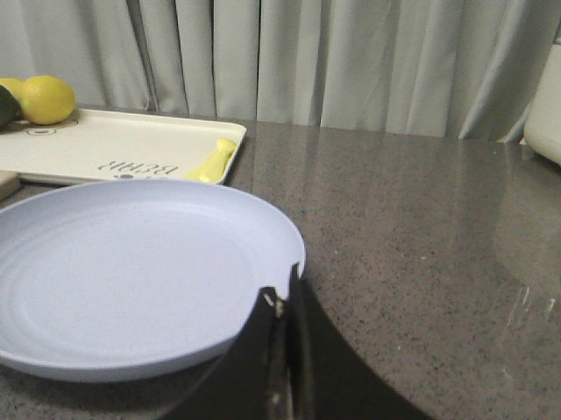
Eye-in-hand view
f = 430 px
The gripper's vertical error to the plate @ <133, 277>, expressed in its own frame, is 8.6 cm down.
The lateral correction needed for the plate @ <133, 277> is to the left.
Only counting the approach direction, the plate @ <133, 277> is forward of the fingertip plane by 16.5 cm.
